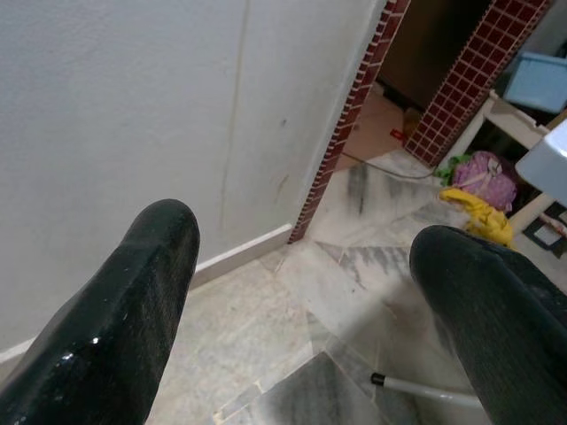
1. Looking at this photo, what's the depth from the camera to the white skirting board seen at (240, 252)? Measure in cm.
about 97.7cm
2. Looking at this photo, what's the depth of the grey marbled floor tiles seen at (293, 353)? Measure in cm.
about 90.8cm
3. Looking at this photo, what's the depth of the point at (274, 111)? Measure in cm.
about 69.9cm
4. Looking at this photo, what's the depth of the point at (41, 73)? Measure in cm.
about 39.4cm
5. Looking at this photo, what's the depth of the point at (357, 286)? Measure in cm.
about 109.1cm
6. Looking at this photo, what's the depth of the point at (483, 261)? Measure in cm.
about 7.8cm
